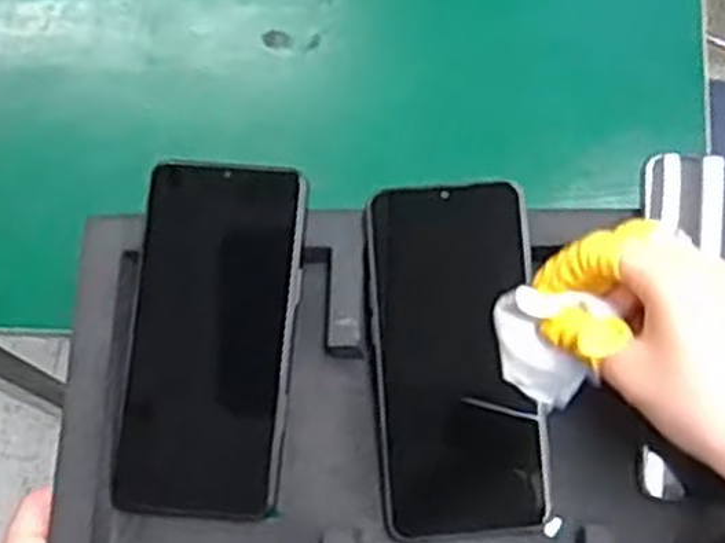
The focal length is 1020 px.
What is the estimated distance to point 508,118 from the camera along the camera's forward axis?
686mm

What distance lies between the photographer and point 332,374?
1.631 feet

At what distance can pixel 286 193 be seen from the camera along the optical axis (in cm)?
49.3

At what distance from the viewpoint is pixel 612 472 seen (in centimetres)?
46.7

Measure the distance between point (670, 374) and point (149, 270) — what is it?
0.253 metres

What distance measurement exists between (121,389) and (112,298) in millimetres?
43

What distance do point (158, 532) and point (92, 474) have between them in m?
0.040

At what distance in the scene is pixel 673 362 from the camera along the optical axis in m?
0.376

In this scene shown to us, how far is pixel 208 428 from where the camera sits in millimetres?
488

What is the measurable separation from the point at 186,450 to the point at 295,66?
0.292 meters

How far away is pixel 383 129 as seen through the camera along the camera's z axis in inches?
26.40

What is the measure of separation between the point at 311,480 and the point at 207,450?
0.051 m

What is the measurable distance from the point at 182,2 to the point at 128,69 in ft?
0.190

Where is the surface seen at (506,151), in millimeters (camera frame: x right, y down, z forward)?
(97, -80, 675)

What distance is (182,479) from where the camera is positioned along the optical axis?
19.11 inches

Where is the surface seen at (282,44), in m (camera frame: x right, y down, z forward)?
(-0.050, -0.148, 0.683)

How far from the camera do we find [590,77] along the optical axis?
2.427 ft

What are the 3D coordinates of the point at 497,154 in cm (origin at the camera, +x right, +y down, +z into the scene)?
(9.0, -7.8, 67.3)
